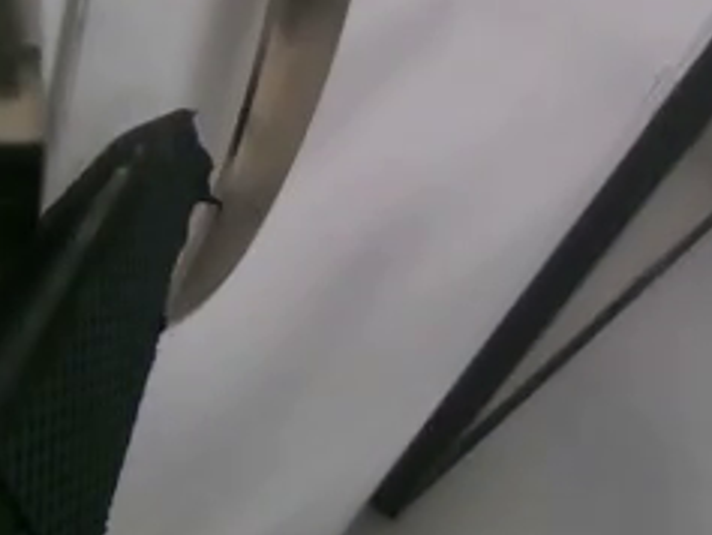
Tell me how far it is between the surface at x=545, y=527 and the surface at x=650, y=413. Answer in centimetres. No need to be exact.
Approximately 18 centimetres.
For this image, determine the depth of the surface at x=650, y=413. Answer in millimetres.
Approximately 921 millimetres.
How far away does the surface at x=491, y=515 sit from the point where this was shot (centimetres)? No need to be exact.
Approximately 81 centimetres.
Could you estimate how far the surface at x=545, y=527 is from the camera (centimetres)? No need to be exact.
Approximately 81 centimetres.
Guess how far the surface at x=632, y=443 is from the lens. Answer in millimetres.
Approximately 894 millimetres.
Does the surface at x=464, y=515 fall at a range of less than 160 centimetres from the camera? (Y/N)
Y.
